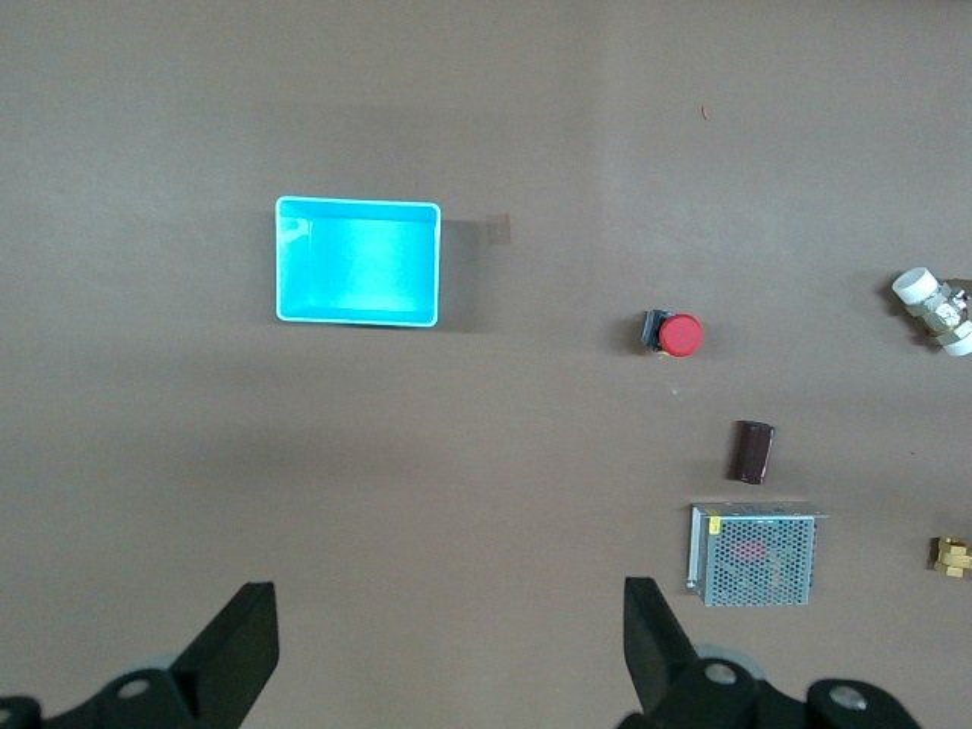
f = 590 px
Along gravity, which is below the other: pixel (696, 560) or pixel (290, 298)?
pixel (696, 560)

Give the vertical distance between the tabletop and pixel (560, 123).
0.000 meters

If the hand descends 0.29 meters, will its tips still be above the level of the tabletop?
yep

